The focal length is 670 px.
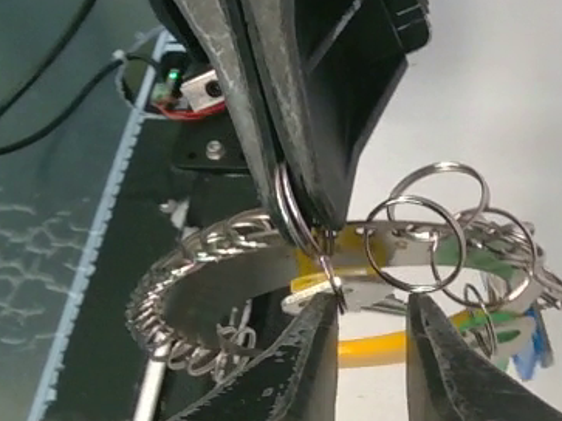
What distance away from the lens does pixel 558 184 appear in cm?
43.8

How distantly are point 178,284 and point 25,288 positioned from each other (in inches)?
14.61

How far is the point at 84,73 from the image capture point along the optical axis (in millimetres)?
585

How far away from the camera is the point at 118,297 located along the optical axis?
469 millimetres

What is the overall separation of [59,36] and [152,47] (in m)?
0.091

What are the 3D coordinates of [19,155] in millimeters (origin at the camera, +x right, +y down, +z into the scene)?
(-201, -42, 555)

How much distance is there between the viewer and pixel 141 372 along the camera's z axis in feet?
1.439

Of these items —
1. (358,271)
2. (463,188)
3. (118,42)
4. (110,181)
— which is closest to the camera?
(358,271)

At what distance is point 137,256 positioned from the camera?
0.483 metres

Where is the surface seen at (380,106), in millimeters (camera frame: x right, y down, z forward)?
(27, -28, 175)

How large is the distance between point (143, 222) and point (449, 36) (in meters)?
0.277

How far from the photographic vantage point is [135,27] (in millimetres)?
600

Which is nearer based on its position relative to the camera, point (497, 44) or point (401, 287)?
point (401, 287)

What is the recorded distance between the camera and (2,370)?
463 millimetres

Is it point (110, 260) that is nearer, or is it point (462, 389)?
point (462, 389)

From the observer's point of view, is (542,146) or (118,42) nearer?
(542,146)

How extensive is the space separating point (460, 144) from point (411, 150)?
1.43 inches

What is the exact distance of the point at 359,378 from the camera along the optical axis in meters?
0.406

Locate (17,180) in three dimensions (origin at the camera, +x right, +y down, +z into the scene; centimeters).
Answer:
(-19.7, -2.2, 54.3)

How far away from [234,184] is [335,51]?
32.6 centimetres

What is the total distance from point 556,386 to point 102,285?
30.6 centimetres

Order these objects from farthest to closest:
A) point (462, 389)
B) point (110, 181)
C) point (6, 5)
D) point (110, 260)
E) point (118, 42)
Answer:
point (6, 5) → point (118, 42) → point (110, 181) → point (110, 260) → point (462, 389)

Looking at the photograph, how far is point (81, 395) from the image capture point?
44.0 centimetres
